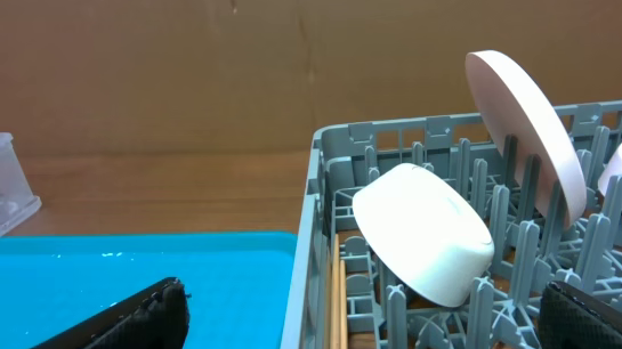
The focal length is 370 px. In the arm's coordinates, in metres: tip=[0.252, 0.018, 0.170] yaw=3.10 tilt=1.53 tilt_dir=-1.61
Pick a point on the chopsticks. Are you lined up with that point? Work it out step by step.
Chopsticks: pixel (340, 314)
Going straight down, the gripper lands: below the image
Offset right in the image ≈ -0.029 m
Offset up in the image ≈ 0.134 m
Image right, in the arm's axes = (cos(yaw), sin(yaw)) = (cos(3.10), sin(3.10)) = (-0.999, 0.042)
Image up, in the arm's axes = (-sin(yaw), cos(yaw)) = (-0.042, -0.999)
Move = offset right · image right + offset up · image up = -0.029 · (-0.999, 0.042) + 0.134 · (-0.042, -0.999) = (0.023, -0.135) m
New position = tip + move = (0.252, 0.018) + (0.023, -0.135) = (0.275, -0.117) m
Distance to move = √(0.023² + (-0.135)²) = 0.137 m
Lined up (within 0.02 m)? 0.137 ≥ 0.02, so no
